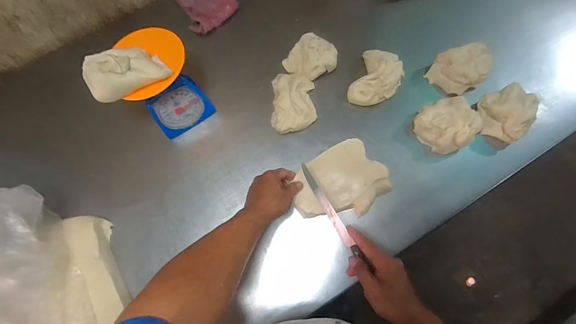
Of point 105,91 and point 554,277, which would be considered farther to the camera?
point 554,277

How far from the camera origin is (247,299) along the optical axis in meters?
0.554

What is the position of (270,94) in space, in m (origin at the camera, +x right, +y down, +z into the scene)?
(-0.042, -0.164, 0.696)

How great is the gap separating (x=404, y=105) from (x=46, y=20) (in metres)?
0.899

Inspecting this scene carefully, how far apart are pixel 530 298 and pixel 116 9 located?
1.770m

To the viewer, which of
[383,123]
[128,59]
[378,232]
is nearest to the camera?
[128,59]

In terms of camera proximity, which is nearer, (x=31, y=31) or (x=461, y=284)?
(x=31, y=31)

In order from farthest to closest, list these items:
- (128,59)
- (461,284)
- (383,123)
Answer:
(461,284)
(383,123)
(128,59)

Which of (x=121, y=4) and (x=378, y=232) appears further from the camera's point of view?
(x=121, y=4)

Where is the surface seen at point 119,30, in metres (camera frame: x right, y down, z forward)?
(-0.479, -0.376, 0.823)

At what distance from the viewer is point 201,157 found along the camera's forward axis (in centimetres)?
64.9

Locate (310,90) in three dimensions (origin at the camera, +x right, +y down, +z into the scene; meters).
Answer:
(0.054, -0.168, 0.678)

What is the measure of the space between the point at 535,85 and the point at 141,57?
2.807ft

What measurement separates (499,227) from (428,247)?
0.994ft

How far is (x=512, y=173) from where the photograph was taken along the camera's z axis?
0.602 m

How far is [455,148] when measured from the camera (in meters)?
0.589

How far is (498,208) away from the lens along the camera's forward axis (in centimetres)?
125.8

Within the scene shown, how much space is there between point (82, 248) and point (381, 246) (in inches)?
22.56

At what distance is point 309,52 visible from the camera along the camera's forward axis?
0.650m

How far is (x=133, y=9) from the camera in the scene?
0.798 meters

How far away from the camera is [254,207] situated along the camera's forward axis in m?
0.480

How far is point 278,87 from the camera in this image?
63.9 cm

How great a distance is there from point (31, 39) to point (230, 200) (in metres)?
0.674
